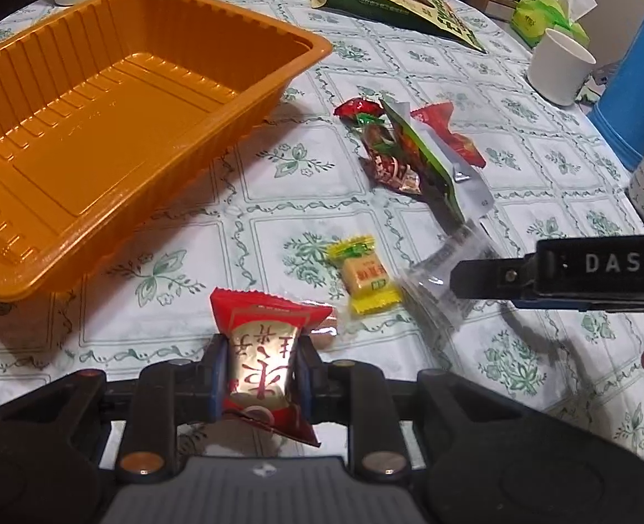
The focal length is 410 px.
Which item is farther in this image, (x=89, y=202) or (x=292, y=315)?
(x=89, y=202)

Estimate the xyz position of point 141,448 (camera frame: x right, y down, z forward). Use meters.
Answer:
(-0.030, 0.033, 0.061)

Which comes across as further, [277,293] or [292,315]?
[277,293]

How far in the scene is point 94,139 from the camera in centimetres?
25.8

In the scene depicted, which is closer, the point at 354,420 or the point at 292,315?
the point at 354,420

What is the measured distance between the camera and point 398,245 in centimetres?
26.4

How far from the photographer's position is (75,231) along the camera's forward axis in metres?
0.14

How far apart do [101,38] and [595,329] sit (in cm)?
47.3

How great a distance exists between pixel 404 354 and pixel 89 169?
0.762ft

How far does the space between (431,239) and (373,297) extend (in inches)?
2.83

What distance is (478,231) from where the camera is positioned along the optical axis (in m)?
0.26

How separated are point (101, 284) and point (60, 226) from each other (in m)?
0.05

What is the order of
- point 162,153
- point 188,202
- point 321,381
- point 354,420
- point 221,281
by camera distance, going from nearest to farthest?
point 354,420 → point 321,381 → point 162,153 → point 221,281 → point 188,202

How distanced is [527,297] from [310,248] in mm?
134

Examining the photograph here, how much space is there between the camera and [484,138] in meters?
0.36

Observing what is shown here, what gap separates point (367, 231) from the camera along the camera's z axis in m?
0.27

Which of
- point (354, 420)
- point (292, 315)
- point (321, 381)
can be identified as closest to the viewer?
point (354, 420)

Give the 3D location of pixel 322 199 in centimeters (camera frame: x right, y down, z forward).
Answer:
(0.0, -4.1, 27.3)

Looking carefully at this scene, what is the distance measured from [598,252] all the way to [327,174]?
0.655ft

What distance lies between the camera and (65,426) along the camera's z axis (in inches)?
2.45

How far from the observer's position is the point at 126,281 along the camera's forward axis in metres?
0.21

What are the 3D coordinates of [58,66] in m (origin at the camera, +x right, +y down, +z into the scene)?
(-0.212, -0.162, 0.261)

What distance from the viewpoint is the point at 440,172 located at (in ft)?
0.91
